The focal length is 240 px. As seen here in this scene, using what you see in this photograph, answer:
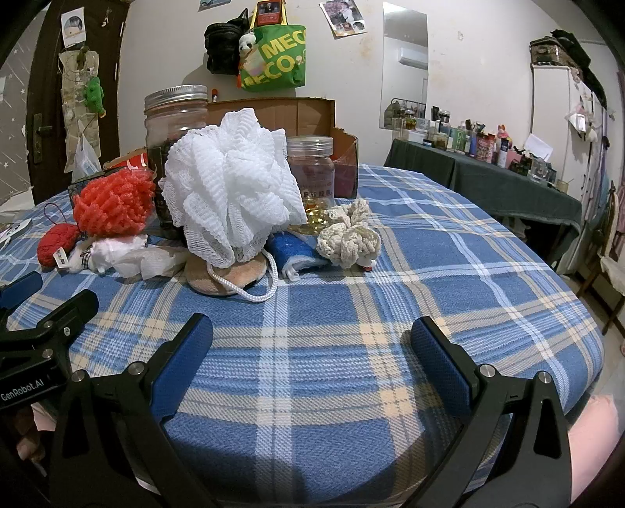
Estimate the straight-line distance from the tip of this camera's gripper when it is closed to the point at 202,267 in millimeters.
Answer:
71

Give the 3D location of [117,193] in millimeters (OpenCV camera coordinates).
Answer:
(-136, -40, 126)

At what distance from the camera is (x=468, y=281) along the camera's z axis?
0.142 metres

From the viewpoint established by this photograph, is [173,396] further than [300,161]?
No

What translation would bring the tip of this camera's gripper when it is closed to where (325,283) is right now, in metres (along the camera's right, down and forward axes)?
(0.008, -0.016, 0.014)

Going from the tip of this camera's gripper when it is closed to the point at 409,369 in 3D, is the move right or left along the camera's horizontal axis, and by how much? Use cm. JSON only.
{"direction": "right", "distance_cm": 4.3}

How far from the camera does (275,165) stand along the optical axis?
0.139m

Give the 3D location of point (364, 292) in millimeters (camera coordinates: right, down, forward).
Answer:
(31, 25, 136)

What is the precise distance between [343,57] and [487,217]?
50.68 inches

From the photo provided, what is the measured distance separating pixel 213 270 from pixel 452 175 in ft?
2.772

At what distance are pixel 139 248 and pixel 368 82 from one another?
4.657ft

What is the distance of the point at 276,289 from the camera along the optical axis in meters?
0.136

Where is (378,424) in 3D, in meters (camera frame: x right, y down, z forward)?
(0.025, 0.064, 0.069)

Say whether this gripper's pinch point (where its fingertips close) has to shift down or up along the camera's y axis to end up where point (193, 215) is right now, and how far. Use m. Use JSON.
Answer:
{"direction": "up", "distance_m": 0.054}

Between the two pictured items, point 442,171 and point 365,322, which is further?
point 442,171

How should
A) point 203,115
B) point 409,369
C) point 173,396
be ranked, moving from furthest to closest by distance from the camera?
point 203,115, point 409,369, point 173,396

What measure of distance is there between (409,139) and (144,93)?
169.9cm

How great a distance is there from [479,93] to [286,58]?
4.146ft

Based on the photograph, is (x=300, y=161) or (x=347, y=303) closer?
(x=347, y=303)

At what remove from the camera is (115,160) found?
10.20 inches

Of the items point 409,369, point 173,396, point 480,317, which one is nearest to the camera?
point 173,396

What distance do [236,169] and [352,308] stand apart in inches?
3.76

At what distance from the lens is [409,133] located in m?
1.172

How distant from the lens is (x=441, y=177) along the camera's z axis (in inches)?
30.17

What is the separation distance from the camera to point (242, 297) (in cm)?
12.9

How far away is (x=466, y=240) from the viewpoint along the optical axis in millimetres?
191

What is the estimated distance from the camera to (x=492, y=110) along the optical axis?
109.9 cm
